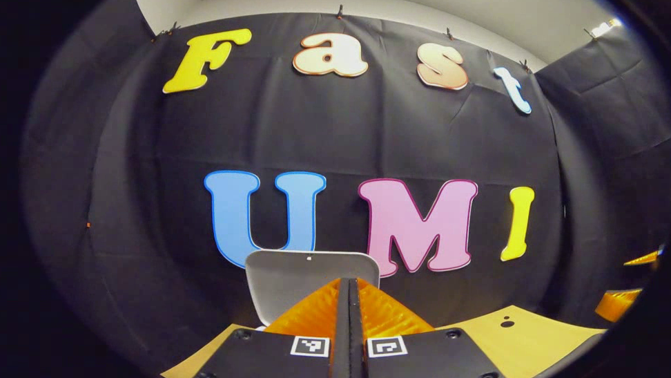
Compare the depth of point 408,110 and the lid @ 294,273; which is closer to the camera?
Measured from the camera, the closer of point 408,110 and the lid @ 294,273 is the lid @ 294,273.

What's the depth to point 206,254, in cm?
The z-distance from the camera to point 206,254 is 54.4 cm.

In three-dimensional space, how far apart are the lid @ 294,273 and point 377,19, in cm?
In the real scene, the lid @ 294,273 and point 377,19 are separated by 98.8 cm, point to point.

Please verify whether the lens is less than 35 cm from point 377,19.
No.

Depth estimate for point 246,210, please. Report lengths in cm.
Seen from the camera, point 246,210 lies at a depth of 54.0 cm.

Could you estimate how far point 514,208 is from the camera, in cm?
Point 514,208 is at a depth of 57.7 cm.

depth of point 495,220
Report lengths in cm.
In camera coordinates, point 495,220 has a depth of 57.3 cm.

